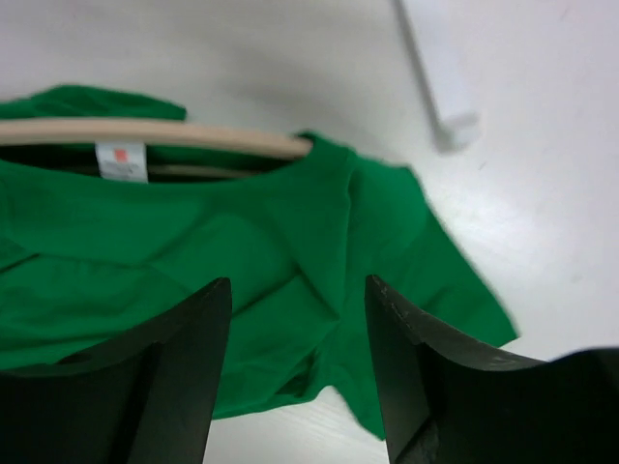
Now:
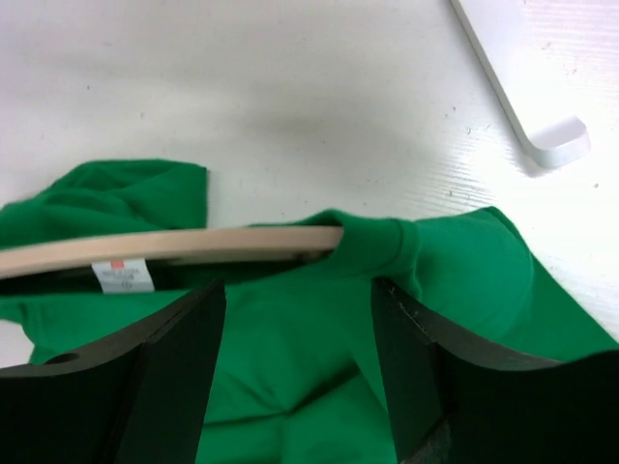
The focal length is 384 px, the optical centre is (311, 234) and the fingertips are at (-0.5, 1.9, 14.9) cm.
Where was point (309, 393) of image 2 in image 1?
[254, 297]
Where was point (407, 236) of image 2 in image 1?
[349, 158]
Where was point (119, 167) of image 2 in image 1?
[106, 94]
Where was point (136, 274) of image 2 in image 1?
[135, 169]
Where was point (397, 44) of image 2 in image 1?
[357, 41]
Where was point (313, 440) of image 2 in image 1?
[254, 335]
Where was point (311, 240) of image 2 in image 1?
[289, 144]
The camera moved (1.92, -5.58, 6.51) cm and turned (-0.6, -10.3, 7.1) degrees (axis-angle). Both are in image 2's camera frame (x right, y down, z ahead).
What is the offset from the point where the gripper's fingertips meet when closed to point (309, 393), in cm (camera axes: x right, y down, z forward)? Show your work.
Same point in image 1: (254, 297)
Lens distortion: small
Corrected for the turn = (254, 297) rotated by (0.6, 10.3, -7.1) degrees = (331, 295)
Disparity in y = 295 - 393 = -98 px
Pixels from centre = 295 - 234 = 61 px
Depth = (focal length * move down - pixels from centre * move ahead) / disparity = (384 * (-5.58) - 61 * 6.51) / (-98) = (-2142.72 - 397.11) / (-98) = -2539.83 / (-98) = 25.9 cm
Right of the camera = (x - centre x) * depth / focal length = (309 - 311) * 25.9 / 384 = -0.1 cm
Down from the camera = (y - centre y) * depth / focal length = (393 - 234) * 25.9 / 384 = 10.7 cm
Offset = (right, down, depth) - fingertips = (-0.1, 10.7, 25.9) - (-0.5, 1.9, 14.9) = (0.4, 8.8, 11.0) cm
Between the fingers? no
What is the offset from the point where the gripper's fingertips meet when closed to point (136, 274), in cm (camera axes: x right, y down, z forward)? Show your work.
Same point in image 1: (135, 169)
Lens distortion: small
Corrected for the turn = (135, 169) rotated by (0.6, 10.3, -7.1) degrees = (206, 186)
Disparity in y = 186 - 274 = -88 px
Pixels from centre = 186 - 234 = -48 px
Depth = (focal length * move down - pixels from centre * move ahead) / disparity = (384 * (-5.58) - (-48) * 6.51) / (-88) = (-2142.72 - (-312.48)) / (-88) = -1830.24 / (-88) = 20.8 cm
Right of the camera = (x - centre x) * depth / focal length = (136 - 311) * 20.8 / 384 = -9.5 cm
Down from the camera = (y - centre y) * depth / focal length = (274 - 234) * 20.8 / 384 = 2.2 cm
Offset = (right, down, depth) - fingertips = (-9.5, 2.2, 20.8) - (-0.5, 1.9, 14.9) = (-9.0, 0.3, 5.9) cm
Between the fingers? no
